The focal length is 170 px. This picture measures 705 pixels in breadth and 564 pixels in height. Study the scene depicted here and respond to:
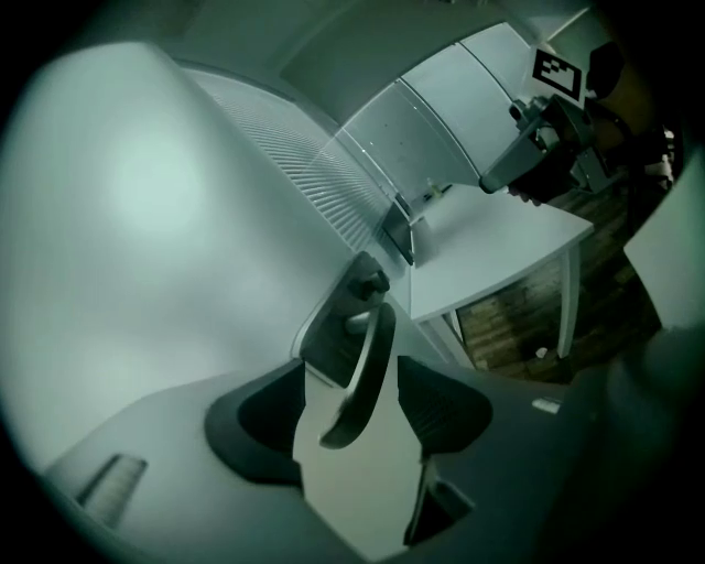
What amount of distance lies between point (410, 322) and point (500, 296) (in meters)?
0.971

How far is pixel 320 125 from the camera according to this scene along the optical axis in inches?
42.18

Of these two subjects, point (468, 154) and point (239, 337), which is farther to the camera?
point (468, 154)

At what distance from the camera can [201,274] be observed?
0.151 meters

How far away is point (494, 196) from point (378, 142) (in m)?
2.066

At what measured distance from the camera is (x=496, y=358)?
2.290 feet

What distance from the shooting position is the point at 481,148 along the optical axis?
1.544 meters

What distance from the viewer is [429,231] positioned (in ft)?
2.956

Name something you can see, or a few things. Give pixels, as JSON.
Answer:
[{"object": "dark curved lever handle", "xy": [366, 359]}]

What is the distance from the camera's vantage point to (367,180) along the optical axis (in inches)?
46.23

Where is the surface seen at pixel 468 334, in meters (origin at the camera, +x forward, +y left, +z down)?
(0.940, -0.767, 0.370)

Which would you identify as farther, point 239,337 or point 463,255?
point 463,255

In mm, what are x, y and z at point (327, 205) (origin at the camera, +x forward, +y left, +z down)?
(482, 77, -225)

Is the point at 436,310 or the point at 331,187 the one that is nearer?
the point at 436,310

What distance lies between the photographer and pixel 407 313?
489 millimetres

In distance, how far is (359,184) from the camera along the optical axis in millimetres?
926

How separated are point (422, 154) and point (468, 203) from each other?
5.578 feet

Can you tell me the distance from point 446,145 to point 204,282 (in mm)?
2758
